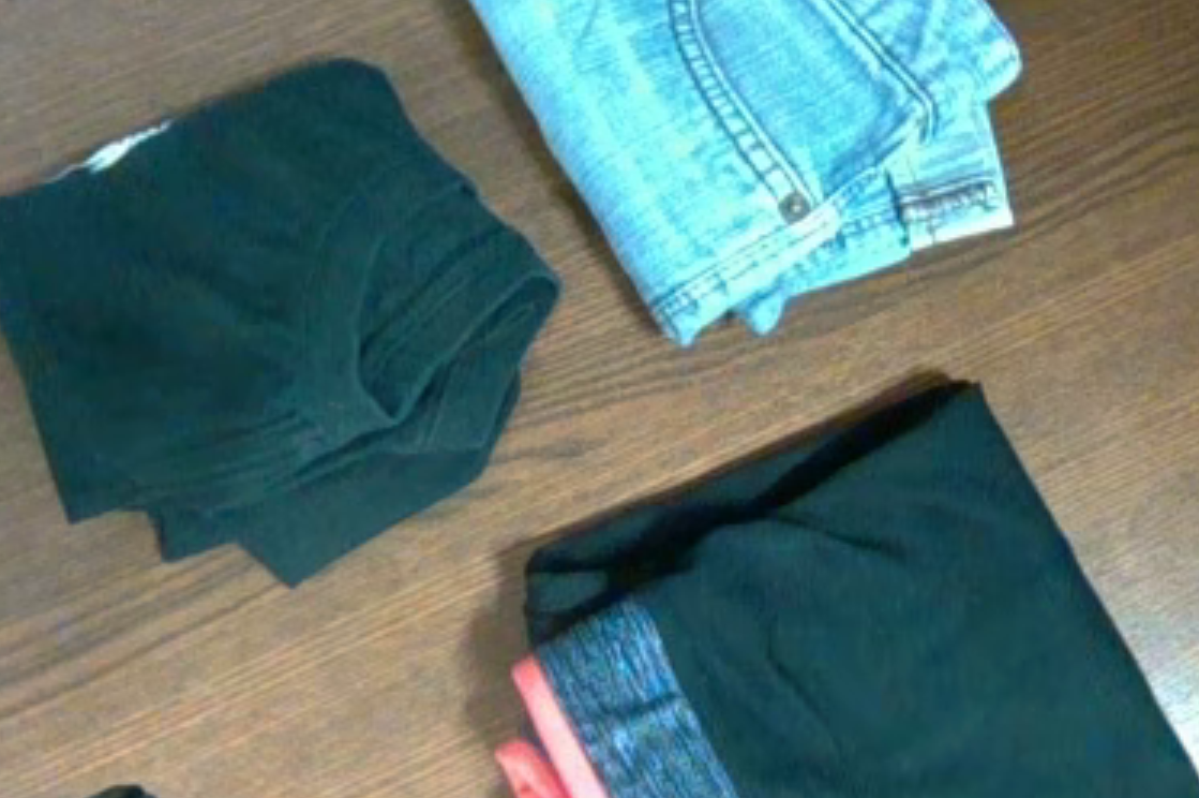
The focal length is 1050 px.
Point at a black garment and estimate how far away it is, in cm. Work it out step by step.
Position in the image: (271, 291)
Endpoints: (44, 437), (510, 229)
Size in pixels = sqrt((510 - 44)^2 + (437 - 229)^2) = 510 px
Real size ≈ 16.5 cm
Distance = focal length * real size / size in pixels = 1050 * 16.5 / 510 = 34.0 cm
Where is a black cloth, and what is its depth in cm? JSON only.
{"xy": [914, 686], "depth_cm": 33.7}
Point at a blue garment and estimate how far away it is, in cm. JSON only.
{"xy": [757, 46], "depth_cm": 35.1}
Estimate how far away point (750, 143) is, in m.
0.343
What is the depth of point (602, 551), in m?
0.355
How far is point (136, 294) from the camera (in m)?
0.337
